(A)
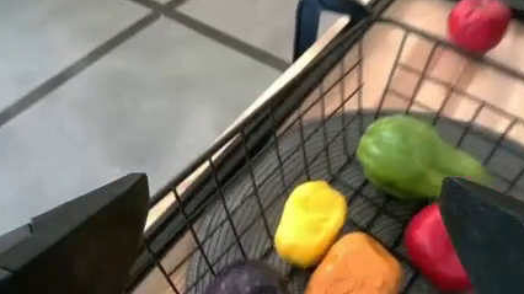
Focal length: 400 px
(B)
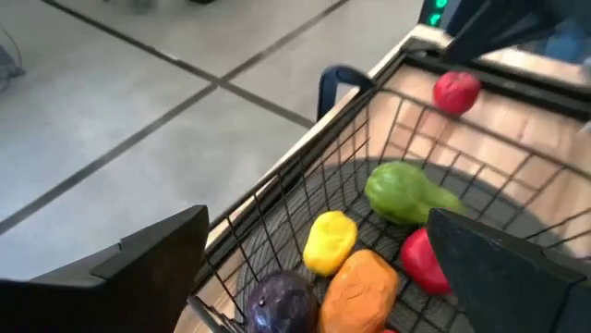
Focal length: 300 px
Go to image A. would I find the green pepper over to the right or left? right
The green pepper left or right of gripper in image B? right
